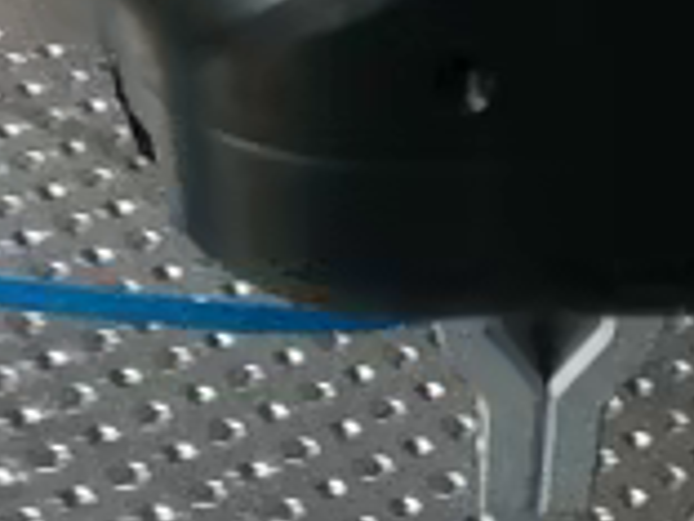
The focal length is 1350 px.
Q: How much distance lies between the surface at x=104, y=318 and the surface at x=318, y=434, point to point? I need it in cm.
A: About 6.6cm, straight-line.
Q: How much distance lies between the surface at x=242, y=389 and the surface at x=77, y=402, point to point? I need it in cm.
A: About 4.3cm, straight-line.
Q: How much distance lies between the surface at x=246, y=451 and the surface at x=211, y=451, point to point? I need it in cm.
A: About 0.9cm, straight-line.
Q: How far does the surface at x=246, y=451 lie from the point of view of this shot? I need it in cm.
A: 34.8cm, roughly.
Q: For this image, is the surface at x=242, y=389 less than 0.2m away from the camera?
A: No.
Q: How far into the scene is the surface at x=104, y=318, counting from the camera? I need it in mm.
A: About 369mm.
